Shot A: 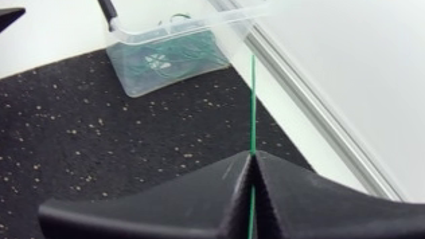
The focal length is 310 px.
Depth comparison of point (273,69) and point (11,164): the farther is point (273,69).
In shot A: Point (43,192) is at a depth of 40.8cm.
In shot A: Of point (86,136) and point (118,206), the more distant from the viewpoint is point (86,136).
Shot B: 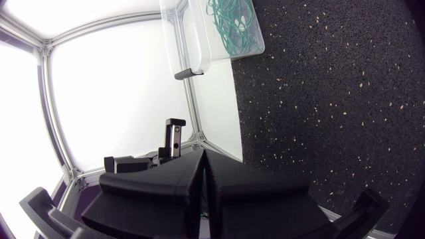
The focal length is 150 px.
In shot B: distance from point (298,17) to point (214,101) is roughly 45.0cm
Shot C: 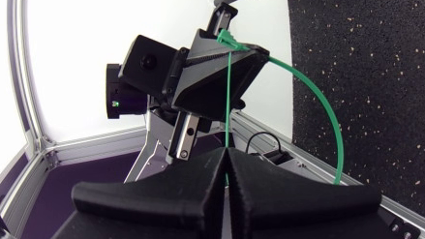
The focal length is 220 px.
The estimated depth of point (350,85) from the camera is 32.1cm.
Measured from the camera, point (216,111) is 17.6cm away.
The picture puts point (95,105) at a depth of 70.3cm.
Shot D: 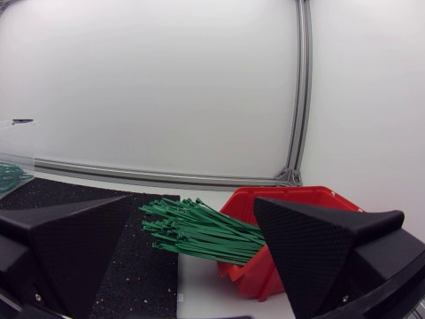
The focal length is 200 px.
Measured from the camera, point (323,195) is 34.4cm away.
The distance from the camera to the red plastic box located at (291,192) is 34.1cm.
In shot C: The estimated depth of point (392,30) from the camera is 21.3cm.
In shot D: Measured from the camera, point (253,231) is 30.5cm away.
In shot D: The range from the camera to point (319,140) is 54.4cm.
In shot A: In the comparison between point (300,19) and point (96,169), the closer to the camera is point (96,169).
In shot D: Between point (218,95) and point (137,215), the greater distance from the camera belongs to point (218,95).
